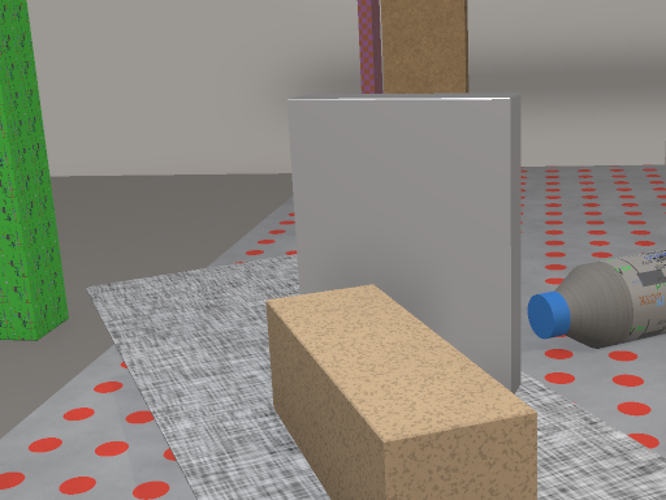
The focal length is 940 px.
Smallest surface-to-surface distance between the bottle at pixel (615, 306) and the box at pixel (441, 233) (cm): 4
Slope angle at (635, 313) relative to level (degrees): 88
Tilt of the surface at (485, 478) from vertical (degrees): 0
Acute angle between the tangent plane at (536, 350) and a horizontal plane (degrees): 0
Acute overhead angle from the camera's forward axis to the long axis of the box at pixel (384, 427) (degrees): 17
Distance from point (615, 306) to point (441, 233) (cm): 14
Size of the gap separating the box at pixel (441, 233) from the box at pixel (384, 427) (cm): 1
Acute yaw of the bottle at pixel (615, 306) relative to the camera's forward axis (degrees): 68
